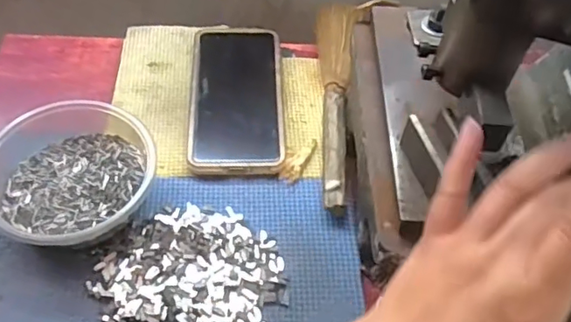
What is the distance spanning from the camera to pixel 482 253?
247 millimetres

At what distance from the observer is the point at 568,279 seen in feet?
0.730

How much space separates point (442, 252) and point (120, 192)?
22.5cm

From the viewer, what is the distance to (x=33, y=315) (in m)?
0.366

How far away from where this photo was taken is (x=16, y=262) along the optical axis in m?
0.389

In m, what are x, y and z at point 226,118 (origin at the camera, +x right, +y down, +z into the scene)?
(-0.048, -0.035, 0.460)

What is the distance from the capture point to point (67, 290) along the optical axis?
374 millimetres

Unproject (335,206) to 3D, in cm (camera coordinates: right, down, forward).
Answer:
(3.6, 3.3, 40.7)

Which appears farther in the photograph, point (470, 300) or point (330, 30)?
point (330, 30)

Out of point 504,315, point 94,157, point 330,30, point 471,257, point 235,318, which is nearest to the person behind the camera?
point 504,315

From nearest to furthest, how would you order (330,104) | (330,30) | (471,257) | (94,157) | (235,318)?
1. (471,257)
2. (235,318)
3. (94,157)
4. (330,104)
5. (330,30)

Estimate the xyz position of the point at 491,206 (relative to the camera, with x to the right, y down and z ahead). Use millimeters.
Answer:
(93, 20, 254)

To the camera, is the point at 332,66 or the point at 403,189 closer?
the point at 403,189

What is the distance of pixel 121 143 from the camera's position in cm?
41.8

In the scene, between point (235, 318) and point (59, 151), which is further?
point (59, 151)

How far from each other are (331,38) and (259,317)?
0.271 meters

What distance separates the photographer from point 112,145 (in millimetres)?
418

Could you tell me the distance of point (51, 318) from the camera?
1.196ft

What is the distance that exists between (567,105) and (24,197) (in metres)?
0.381

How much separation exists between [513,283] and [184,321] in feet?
0.712

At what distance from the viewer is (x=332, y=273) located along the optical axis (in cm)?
39.4

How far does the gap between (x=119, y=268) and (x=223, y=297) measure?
0.241 ft

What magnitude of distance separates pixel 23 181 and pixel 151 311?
0.135 meters
